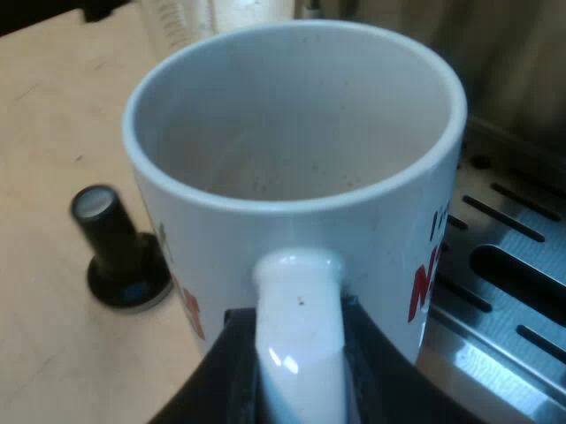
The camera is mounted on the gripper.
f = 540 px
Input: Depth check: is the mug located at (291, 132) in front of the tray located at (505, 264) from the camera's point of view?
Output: Yes.
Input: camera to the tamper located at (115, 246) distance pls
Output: ~28.3 centimeters.
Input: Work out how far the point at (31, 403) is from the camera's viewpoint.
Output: ~27.9 centimeters.
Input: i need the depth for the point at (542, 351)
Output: ~22.1 centimeters.
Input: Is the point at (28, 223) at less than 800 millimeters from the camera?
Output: Yes.
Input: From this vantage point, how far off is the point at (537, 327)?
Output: ~22.8 centimeters.
